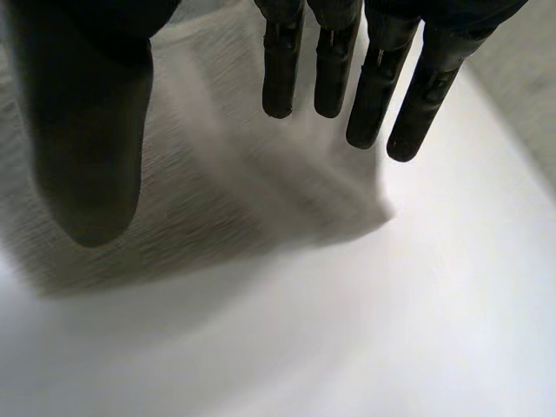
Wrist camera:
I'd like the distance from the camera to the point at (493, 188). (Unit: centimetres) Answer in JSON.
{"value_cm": 49.1}

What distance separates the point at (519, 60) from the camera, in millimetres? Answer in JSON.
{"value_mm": 568}

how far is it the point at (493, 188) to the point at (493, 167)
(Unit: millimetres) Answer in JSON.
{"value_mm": 53}

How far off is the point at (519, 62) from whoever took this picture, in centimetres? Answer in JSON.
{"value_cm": 56.9}

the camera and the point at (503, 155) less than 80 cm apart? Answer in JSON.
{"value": true}

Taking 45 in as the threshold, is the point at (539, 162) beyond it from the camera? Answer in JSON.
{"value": false}

